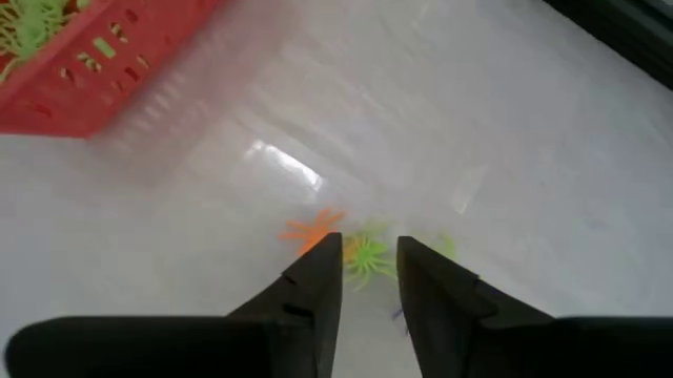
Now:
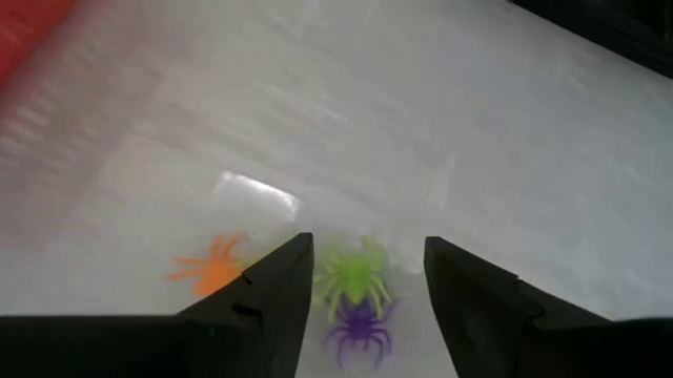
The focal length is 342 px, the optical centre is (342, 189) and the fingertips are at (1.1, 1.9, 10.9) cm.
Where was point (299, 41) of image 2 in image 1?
[398, 43]
